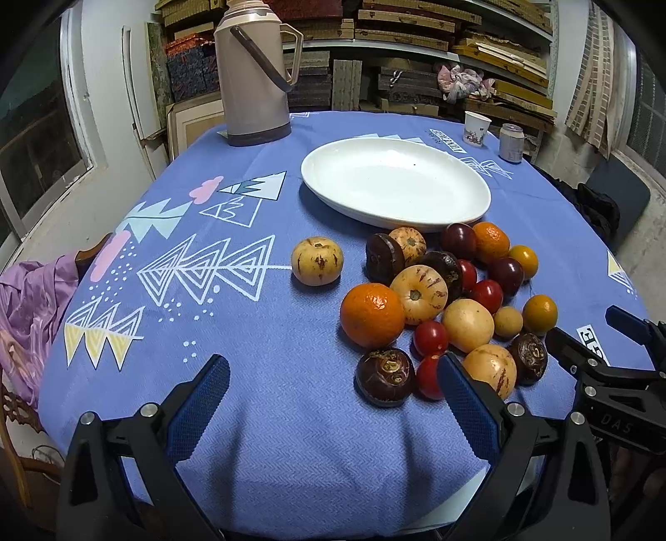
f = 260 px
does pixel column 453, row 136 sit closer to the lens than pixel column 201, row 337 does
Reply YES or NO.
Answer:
NO.
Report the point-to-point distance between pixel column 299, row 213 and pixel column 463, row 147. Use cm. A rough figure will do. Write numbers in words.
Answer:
Forty-seven centimetres.
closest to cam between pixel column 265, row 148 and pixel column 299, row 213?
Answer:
Pixel column 299, row 213.
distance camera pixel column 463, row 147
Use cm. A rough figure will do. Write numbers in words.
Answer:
Forty-nine centimetres.
